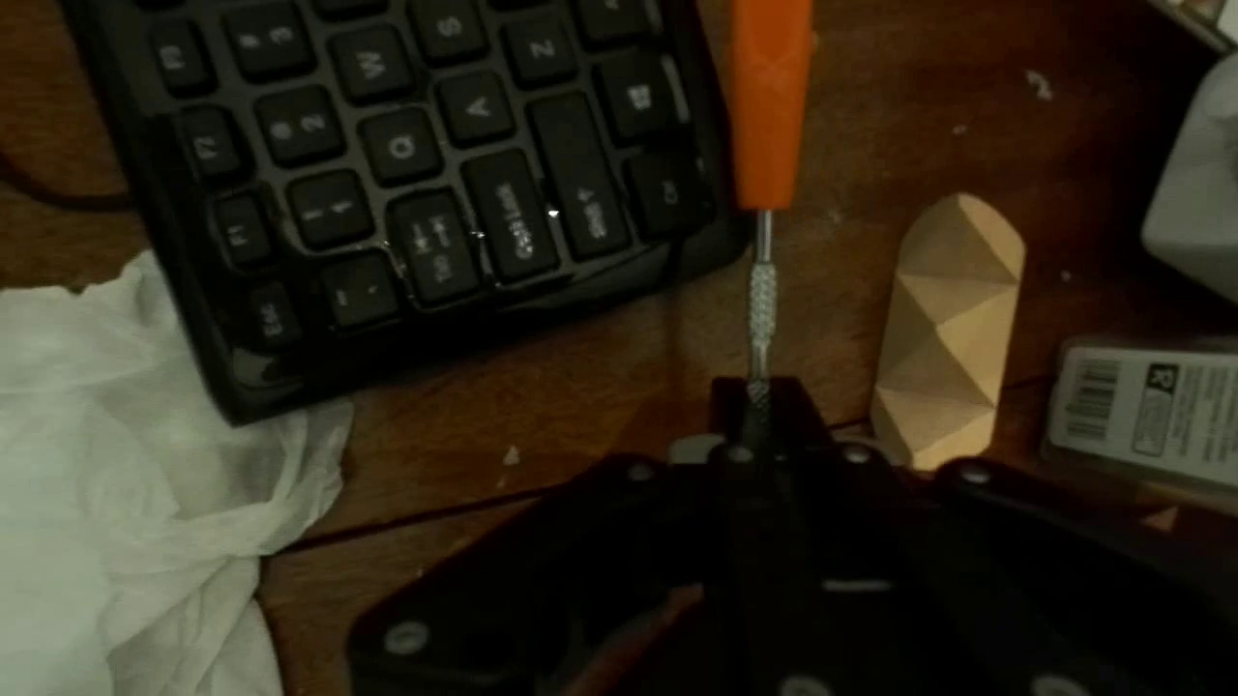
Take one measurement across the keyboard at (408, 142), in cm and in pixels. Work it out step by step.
Actual size ≈ 13.6 cm
Opposite edges: (143, 214), (711, 60)
Size in the image = √((711 − 143)² + (214 − 60)²) = 589 px
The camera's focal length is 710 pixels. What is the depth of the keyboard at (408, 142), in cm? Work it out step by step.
Distance = focal length × actual size ÷ size in the image = 710 × 13.6 ÷ 589 = 16.4 cm
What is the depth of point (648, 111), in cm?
17.5
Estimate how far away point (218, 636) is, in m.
0.172
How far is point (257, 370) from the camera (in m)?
0.156
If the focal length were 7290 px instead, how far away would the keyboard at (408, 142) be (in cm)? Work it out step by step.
Distance = focal length × actual size ÷ size in the image = 7290 × 13.6 ÷ 589 = 168.3 cm
